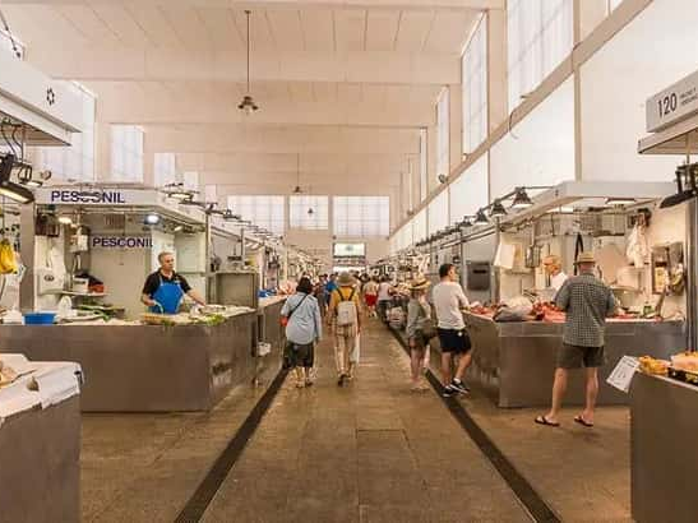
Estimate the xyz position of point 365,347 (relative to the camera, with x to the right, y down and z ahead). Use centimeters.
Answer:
(37, 189, 1447)

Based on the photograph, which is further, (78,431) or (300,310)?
(300,310)

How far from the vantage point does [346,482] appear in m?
4.93

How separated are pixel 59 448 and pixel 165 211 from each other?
5738 millimetres

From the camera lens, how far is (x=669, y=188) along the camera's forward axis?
7373 mm

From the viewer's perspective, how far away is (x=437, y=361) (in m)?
11.7

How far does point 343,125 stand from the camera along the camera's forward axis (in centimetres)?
1666

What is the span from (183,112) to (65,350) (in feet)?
35.0

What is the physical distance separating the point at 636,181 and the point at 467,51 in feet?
27.1

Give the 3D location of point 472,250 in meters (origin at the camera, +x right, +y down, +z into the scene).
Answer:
(2.98, -0.26, 15.76)

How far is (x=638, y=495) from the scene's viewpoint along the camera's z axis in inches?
153

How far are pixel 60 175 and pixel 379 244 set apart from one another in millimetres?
21694

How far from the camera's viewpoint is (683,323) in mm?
7460

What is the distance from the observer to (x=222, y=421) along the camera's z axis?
273 inches

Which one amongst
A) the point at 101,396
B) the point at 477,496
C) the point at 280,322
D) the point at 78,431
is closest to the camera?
the point at 78,431

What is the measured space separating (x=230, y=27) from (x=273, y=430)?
28.7 ft

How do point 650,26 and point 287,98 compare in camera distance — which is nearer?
point 650,26

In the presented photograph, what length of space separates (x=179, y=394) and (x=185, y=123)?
435 inches

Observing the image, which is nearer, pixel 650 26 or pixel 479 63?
pixel 650 26

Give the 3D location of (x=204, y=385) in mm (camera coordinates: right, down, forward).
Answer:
(-1570, 1359, 7313)

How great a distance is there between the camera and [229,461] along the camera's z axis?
18.1 ft

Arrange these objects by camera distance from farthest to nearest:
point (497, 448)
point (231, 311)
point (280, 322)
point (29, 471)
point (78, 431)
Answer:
point (280, 322)
point (231, 311)
point (497, 448)
point (78, 431)
point (29, 471)

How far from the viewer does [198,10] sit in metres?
12.1
